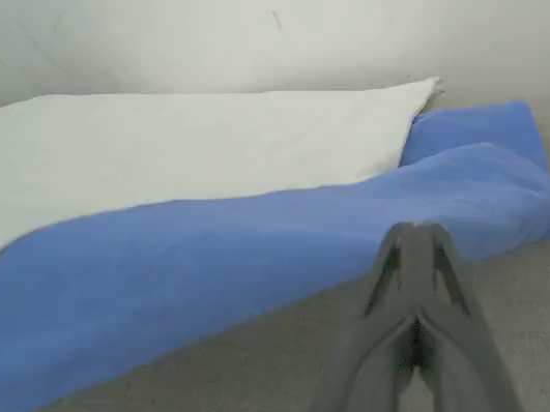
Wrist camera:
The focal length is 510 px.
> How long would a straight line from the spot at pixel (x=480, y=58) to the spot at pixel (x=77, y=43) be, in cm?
~40.5cm.
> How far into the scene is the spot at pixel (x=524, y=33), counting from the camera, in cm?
~42.1cm.
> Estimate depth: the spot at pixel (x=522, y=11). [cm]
~40.6cm.
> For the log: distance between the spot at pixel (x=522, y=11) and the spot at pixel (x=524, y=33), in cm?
~2.3cm.
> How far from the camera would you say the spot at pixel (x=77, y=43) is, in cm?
~57.5cm.
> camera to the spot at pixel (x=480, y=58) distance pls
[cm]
~45.6cm.
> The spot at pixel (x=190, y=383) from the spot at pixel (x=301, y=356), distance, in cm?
~5.2cm.
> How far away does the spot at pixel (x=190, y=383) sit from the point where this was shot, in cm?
~25.9cm.
